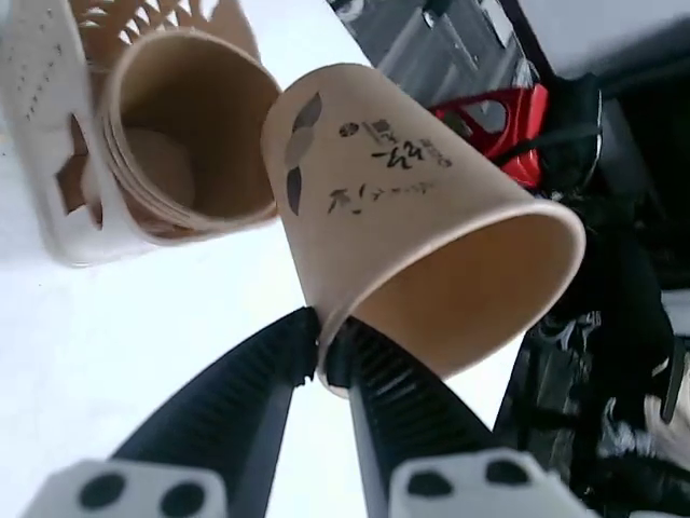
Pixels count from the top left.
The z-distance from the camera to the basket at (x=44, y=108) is 23.8 cm.
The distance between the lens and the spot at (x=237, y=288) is 36.4 cm.
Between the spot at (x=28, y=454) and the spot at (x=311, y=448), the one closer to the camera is the spot at (x=28, y=454).
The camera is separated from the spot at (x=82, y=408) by 29.4 cm.
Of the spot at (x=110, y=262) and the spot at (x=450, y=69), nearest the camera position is the spot at (x=110, y=262).
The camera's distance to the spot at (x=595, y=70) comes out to 189.4 cm.
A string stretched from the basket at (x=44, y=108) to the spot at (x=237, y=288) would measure 17.0 cm.
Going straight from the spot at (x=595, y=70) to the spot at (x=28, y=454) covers 213.9 cm.
